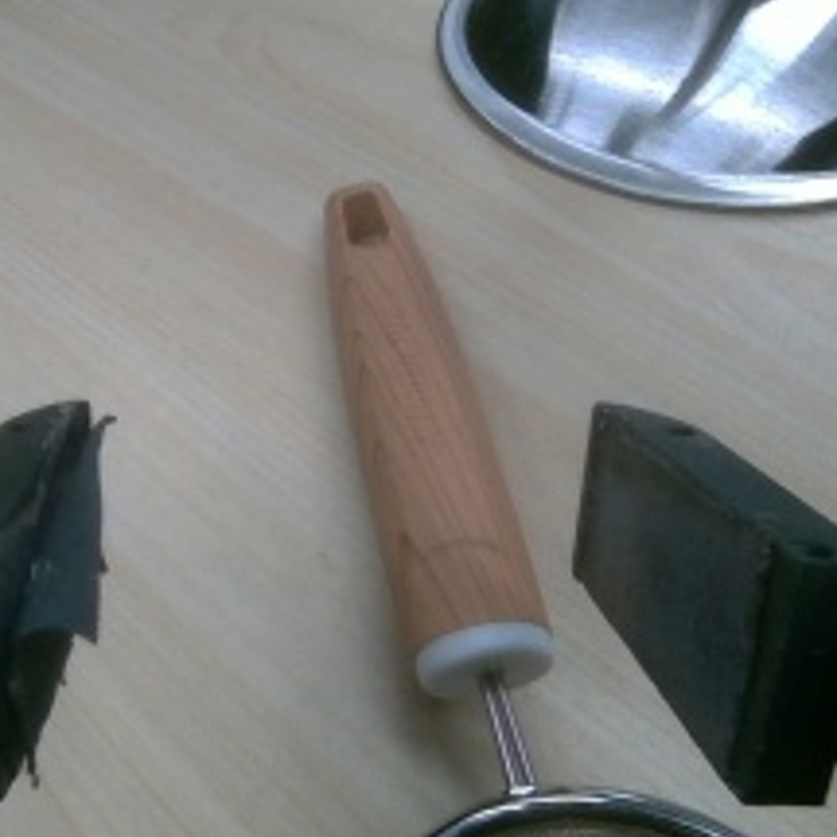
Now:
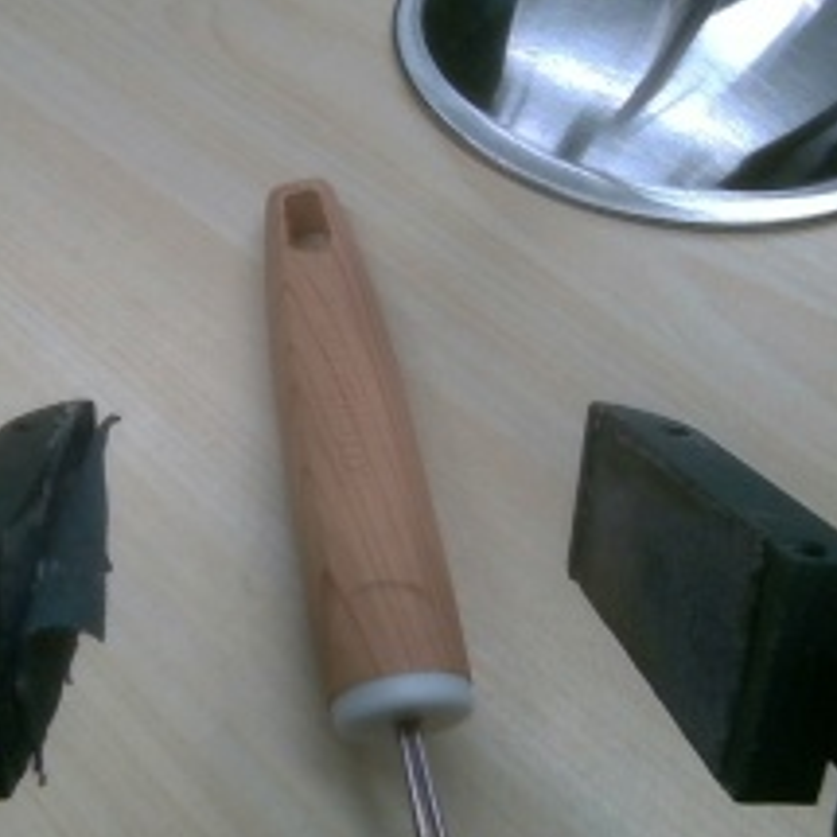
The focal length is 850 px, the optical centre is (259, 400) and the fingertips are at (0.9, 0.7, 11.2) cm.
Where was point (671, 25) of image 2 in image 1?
[712, 21]
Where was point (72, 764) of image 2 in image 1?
[163, 734]
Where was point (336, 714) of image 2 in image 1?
[420, 667]
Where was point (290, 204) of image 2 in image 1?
[347, 206]
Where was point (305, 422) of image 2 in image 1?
[375, 400]
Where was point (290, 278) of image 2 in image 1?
[352, 272]
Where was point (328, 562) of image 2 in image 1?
[405, 525]
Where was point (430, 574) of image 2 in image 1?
[504, 532]
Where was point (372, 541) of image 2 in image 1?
[446, 504]
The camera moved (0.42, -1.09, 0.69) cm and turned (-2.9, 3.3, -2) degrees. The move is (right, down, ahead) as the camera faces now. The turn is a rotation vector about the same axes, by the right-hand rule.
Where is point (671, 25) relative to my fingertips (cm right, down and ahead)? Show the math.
Same point in image 1: (712, 21)
Lens distortion: small
Corrected for the turn = (712, 21) rotated by (2.9, -3.3, 2) degrees = (674, -5)
Disparity in y = -5 - 25 = -30 px
Pixels from centre = -5 - 400 = -405 px
Depth = (focal length × move down - pixels from centre × move ahead) / disparity = (850 × (-1.09) - (-405) × 0.69) / (-30) = (-926.5 - (-279.45)) / (-30) = -647.05 / (-30) = 21.6 cm
Right of the camera = (x - centre x) × depth / focal length = (671 - 259) × 21.6 / 850 = 10.5 cm
Down from the camera = (y - centre y) × depth / focal length = (25 - 400) × 21.6 / 850 = -9.5 cm
From the fingertips = (right, down, depth) - fingertips = (10.5, -9.5, 21.6) - (0.9, 0.7, 11.2) = (9.6, -10.2, 10.4) cm
Between the fingers? no
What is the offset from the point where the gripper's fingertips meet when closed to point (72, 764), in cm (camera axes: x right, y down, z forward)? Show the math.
Same point in image 1: (163, 734)
Lens distortion: small
Corrected for the turn = (163, 734) rotated by (2.9, -3.3, 2) degrees = (104, 684)
Disparity in y = 684 - 764 = -80 px
Pixels from centre = 684 - 400 = 284 px
Depth = (focal length × move down - pixels from centre × move ahead) / disparity = (850 × (-1.09) - 284 × 0.69) / (-80) = (-926.5 - 195.96) / (-80) = -1122.46 / (-80) = 14.0 cm
Right of the camera = (x - centre x) × depth / focal length = (72 - 259) × 14.0 / 850 = -3.1 cm
Down from the camera = (y - centre y) × depth / focal length = (764 - 400) × 14.0 / 850 = 6.0 cm
From the fingertips = (right, down, depth) - fingertips = (-3.1, 6.0, 14.0) - (0.9, 0.7, 11.2) = (-4.0, 5.3, 2.8) cm
Between the fingers? no
